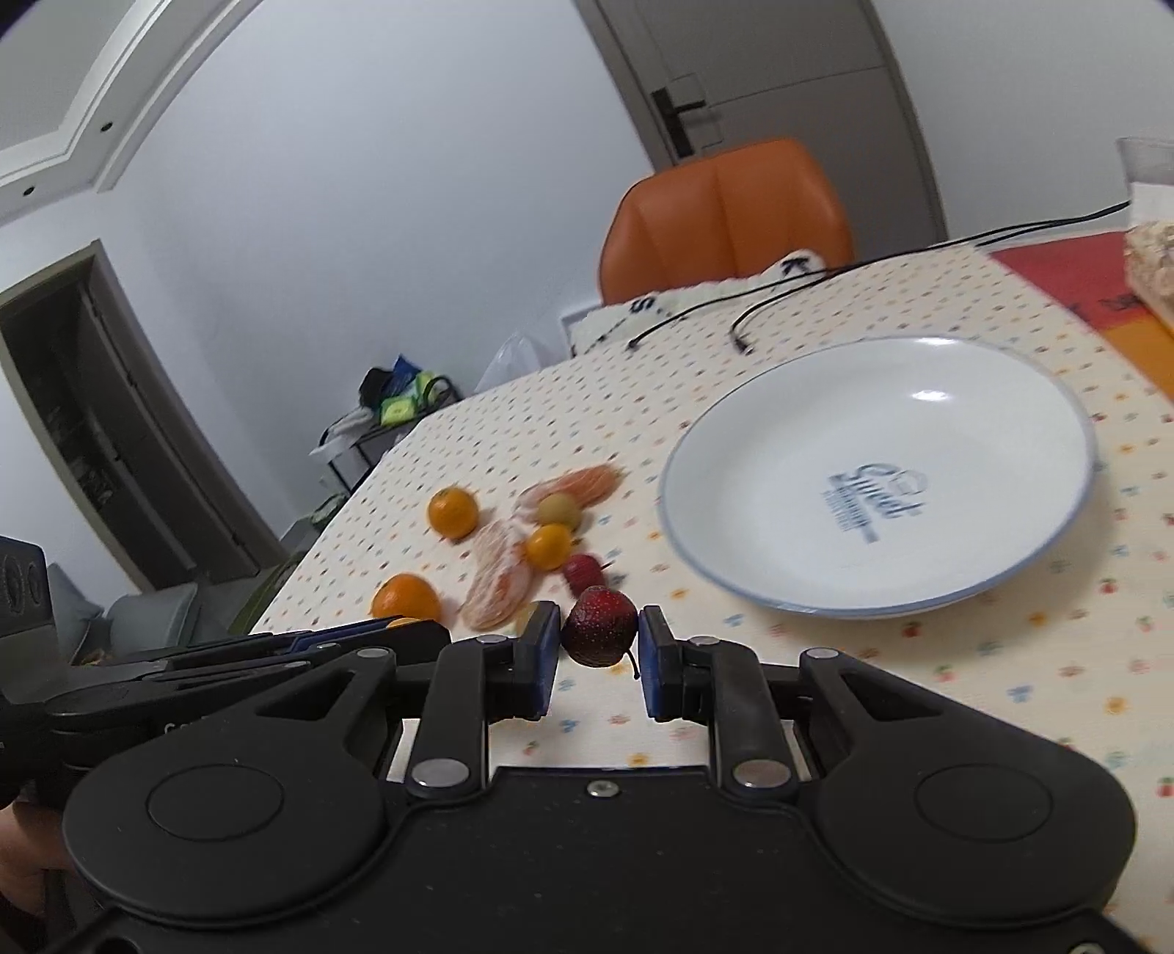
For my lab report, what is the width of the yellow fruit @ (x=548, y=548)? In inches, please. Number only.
1.0
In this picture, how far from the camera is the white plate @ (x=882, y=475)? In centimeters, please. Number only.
24.8
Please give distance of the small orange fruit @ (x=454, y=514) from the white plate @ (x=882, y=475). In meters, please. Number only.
0.275
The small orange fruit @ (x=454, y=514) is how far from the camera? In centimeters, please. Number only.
37.3
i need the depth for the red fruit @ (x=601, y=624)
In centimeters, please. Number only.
12.9
